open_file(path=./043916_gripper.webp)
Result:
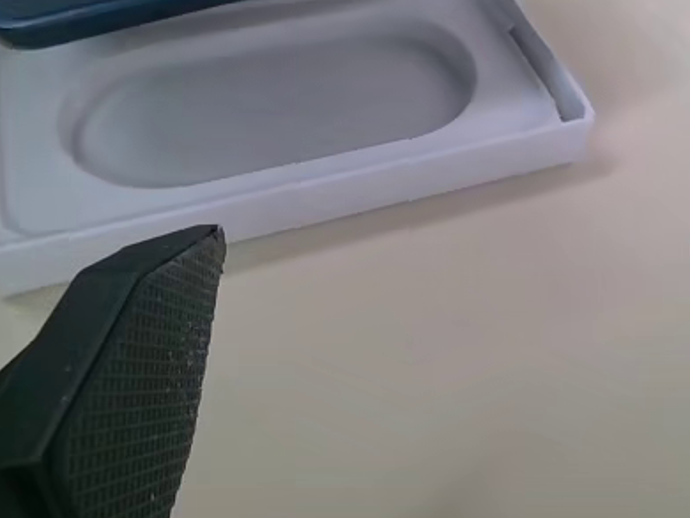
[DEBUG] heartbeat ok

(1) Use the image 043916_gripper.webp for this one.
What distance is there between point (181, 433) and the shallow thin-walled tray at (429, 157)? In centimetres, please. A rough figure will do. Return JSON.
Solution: {"estimate_cm": 14}
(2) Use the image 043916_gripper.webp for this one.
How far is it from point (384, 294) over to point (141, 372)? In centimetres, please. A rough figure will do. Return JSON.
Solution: {"estimate_cm": 13}
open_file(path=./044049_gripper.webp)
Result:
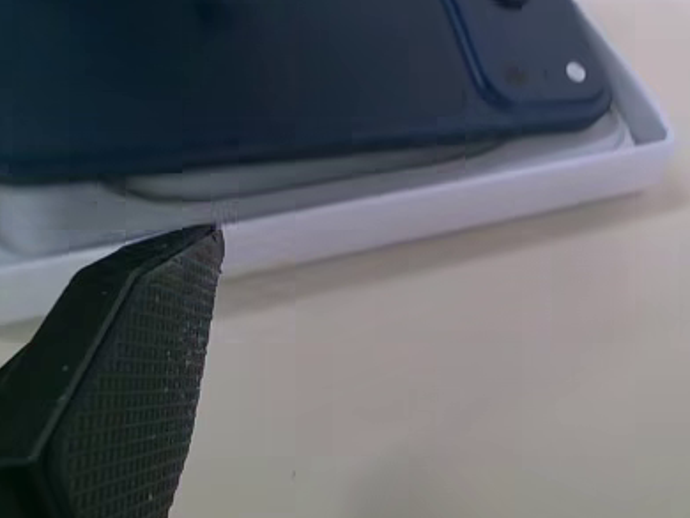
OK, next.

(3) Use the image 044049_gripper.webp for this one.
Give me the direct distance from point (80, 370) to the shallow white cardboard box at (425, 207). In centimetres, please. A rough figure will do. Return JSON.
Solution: {"estimate_cm": 12}
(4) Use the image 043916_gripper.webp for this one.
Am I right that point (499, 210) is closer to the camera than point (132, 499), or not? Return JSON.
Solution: {"estimate": false}
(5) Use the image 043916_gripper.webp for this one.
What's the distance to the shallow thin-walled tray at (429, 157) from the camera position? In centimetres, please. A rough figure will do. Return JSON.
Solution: {"estimate_cm": 21}
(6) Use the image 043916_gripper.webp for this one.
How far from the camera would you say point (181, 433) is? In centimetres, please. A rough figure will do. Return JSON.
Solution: {"estimate_cm": 8}
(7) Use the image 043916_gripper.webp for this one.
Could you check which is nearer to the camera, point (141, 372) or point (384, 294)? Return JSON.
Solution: {"estimate": "point (141, 372)"}
